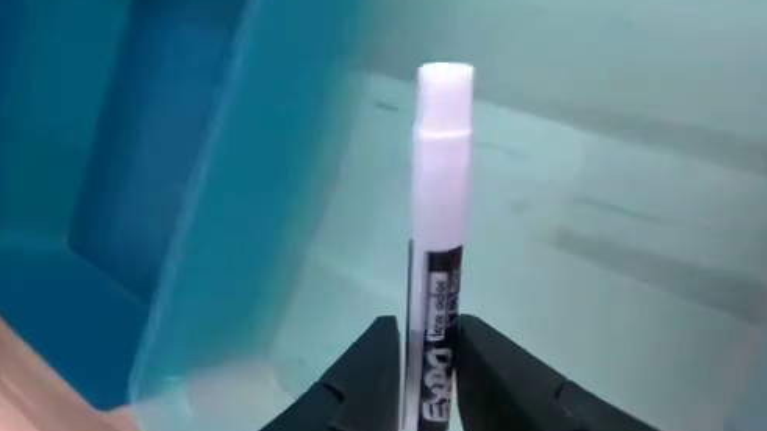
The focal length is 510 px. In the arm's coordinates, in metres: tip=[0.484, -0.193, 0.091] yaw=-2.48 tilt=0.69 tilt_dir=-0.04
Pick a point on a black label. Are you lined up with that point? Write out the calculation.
Black label: at (436, 339)
Where the gripper would land if lowered straight down: (540, 314)
Gap right in the picture: about 0.008 m (measured in the arm's xy plane; from this camera angle, the point appears left of the landing spot)
Gap up in the picture: about 0.002 m
Picture right, in the arm's axes = (cos(yaw), sin(yaw)) = (cos(-2.48), sin(-2.48)) = (-0.789, -0.614)
Picture up, in the arm's axes = (-sin(yaw), cos(yaw)) = (0.614, -0.789)
Move = gap right * picture right + gap up * picture up = 0.008 * (-0.789, -0.614) + 0.002 * (0.614, -0.789) = (-0.005, -0.006) m
New position = tip + move = (0.484, -0.193) + (-0.005, -0.006) = (0.479, -0.199) m
Length of the move = sqrt((-0.005)^2 + (-0.006)^2) = 0.008 m
Lined up (within 0.02 m)? 0.008 < 0.02, so yes
